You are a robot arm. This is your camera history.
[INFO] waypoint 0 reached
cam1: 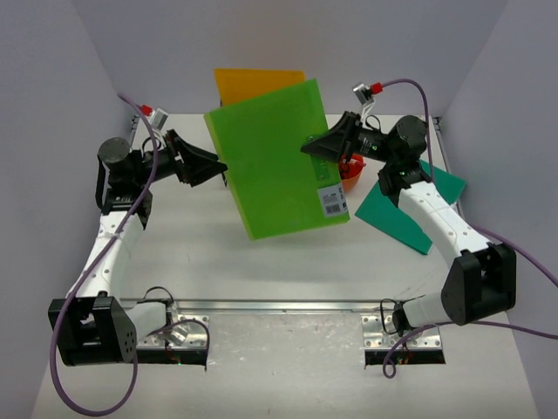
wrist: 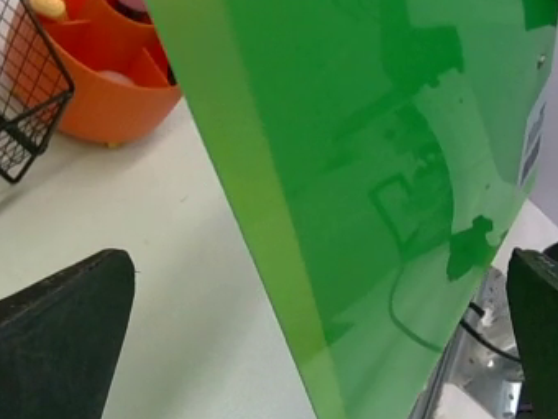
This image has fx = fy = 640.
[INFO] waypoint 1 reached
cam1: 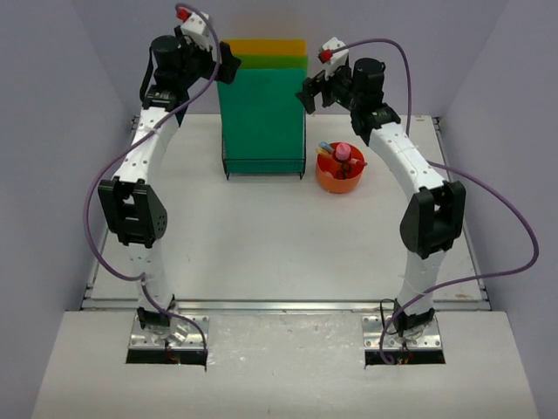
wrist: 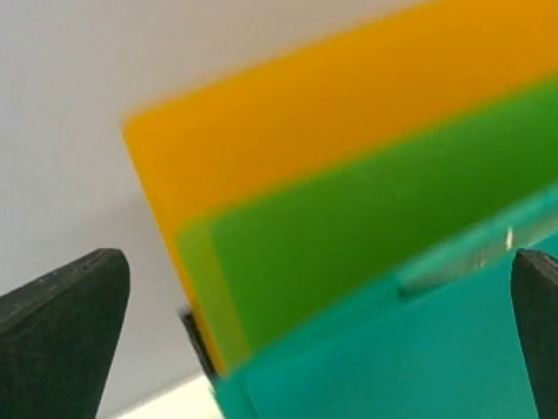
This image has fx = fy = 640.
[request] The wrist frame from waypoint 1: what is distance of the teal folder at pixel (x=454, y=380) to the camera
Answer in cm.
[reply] 22.0 cm
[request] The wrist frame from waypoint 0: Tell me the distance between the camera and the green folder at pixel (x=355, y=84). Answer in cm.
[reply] 14.1 cm
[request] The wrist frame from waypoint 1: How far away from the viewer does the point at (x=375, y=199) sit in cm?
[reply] 23.0 cm
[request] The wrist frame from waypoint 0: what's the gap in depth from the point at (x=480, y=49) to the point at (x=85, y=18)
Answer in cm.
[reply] 29.7 cm
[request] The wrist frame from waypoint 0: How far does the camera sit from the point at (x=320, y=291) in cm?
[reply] 16.5 cm
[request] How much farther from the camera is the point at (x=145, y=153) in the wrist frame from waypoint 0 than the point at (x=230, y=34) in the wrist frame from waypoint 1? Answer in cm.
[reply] 27.1 cm
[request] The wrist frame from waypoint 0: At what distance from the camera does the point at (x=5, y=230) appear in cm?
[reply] 48.2 cm
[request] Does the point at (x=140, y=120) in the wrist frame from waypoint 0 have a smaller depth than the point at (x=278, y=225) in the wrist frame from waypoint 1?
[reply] No
